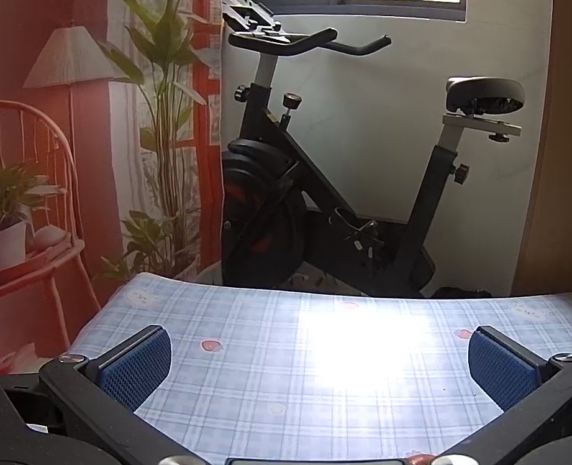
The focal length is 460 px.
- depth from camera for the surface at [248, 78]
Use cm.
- around 150.8 cm
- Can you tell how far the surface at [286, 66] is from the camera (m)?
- around 1.582 m
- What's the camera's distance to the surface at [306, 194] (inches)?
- around 56.2 in
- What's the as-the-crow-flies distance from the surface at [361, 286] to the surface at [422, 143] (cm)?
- around 51.7 cm
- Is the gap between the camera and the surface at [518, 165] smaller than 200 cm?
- yes
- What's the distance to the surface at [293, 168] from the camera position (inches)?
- around 53.5 in
